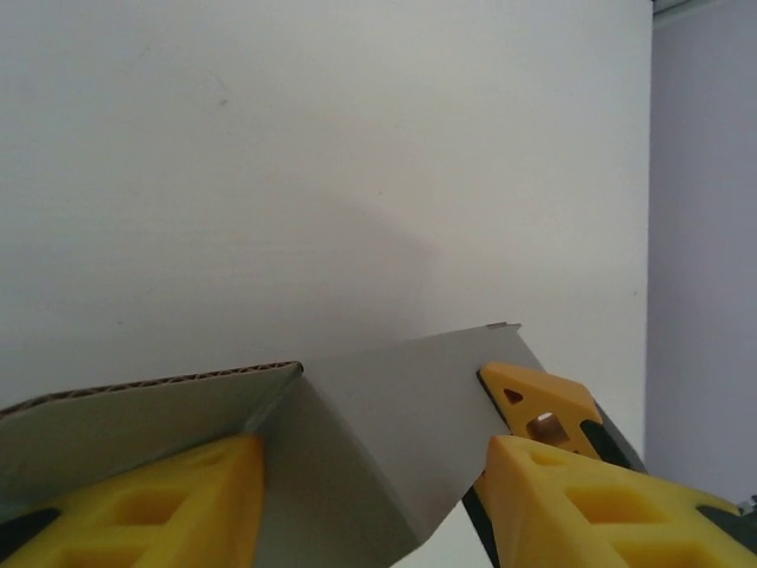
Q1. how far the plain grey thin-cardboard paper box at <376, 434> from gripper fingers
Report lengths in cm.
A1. 0.5

